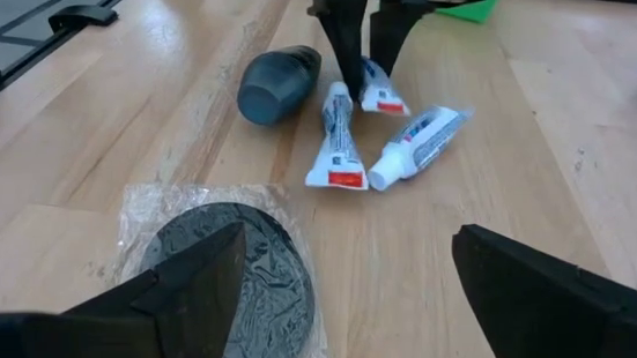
Q1. What's the distance to the point at column 29, row 147 from the camera position? Tell me briefly.
A1. About 23.6 centimeters.

Q2. Is the point at column 632, row 25 nearer the camera than the point at column 140, row 120 is? (Y/N)
A2. N

Q3. depth of the point at column 436, row 301
Tell me briefly.
A3. Looks like 18.6 centimeters.

